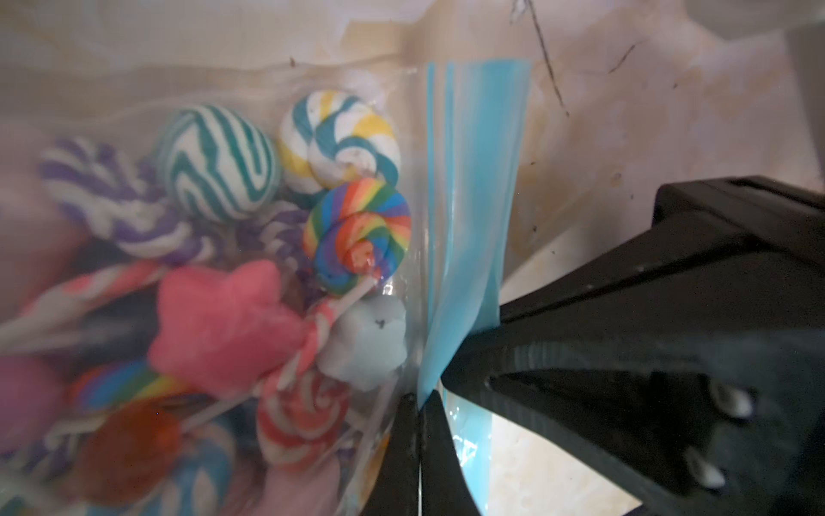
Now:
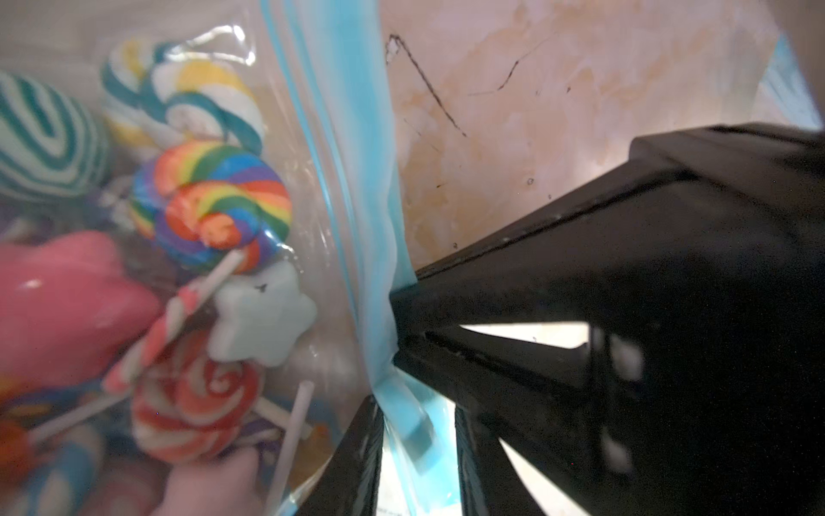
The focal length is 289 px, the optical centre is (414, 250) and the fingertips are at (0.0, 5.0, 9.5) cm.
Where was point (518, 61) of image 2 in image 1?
[634, 46]
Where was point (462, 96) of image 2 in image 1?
[574, 73]
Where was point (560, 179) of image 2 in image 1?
[646, 179]
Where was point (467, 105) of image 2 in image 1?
[576, 83]
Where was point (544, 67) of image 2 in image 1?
[657, 58]
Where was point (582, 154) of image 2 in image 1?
[672, 158]
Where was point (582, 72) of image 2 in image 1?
[691, 71]
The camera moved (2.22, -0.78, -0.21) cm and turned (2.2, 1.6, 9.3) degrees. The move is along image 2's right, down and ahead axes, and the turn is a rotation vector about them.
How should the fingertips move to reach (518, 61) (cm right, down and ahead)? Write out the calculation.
Match in image 1: (634, 46)
Lens distortion: small
Corrected for the turn = (634, 46) rotated by (-2.2, -1.6, -9.3) degrees = (583, 35)
Shift in x = 583 − 518 = 65 px
Pixels from centre = 583 − 414 = 169 px
Depth = (focal length × move right − pixels from centre × move ahead) ÷ shift = (289 × 2.22 − 169 × (-0.21)) ÷ 65 = (641.58 − (-35.49)) ÷ 65 = 677.07 ÷ 65 = 10.4 cm
Right of the camera ≈ 3.8 cm
Down from the camera ≈ -6.4 cm
From the fingertips = (right, down, depth) − fingertips = (3.8, -6.4, 10.4) − (0.0, 5.0, 9.5) = (3.8, -11.4, 0.9) cm
If I closed now, would that point be between the fingertips? no
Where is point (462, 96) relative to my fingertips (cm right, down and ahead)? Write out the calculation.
Match in image 1: (574, 73)
Lens distortion: small
Corrected for the turn = (574, 73) rotated by (-2.2, -1.6, -9.3) degrees = (532, 68)
Shift in x = 532 − 462 = 70 px
Pixels from centre = 532 − 414 = 118 px
Depth = (focal length × move right − pixels from centre × move ahead) ÷ shift = (289 × 2.22 − 118 × (-0.21)) ÷ 70 = (641.58 − (-24.78)) ÷ 70 = 666.36 ÷ 70 = 9.5 cm
Right of the camera ≈ 1.6 cm
Down from the camera ≈ -4.7 cm
From the fingertips = (right, down, depth) − fingertips = (1.6, -4.7, 9.5) − (0.0, 5.0, 9.5) = (1.6, -9.7, 0.0) cm
If I closed now, would that point be between the fingertips? no
